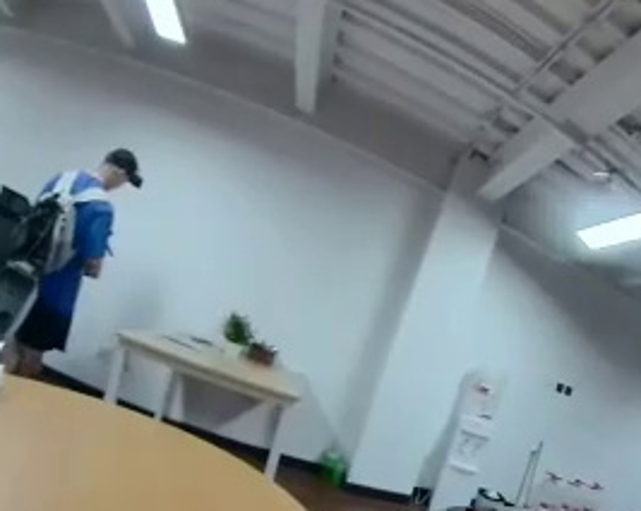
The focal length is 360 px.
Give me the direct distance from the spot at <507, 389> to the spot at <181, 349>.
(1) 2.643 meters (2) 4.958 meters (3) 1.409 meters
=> 1
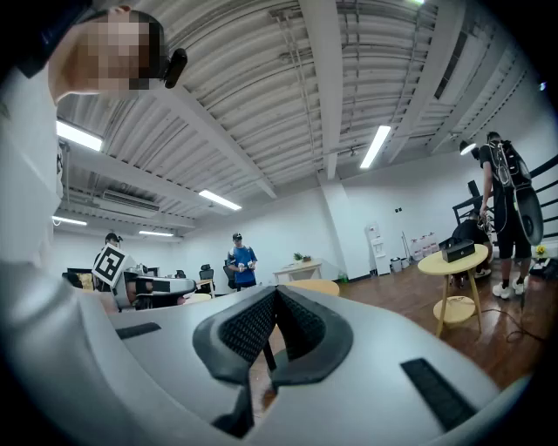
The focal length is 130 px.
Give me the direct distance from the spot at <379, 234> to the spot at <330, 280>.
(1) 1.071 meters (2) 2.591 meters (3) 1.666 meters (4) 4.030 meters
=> 3
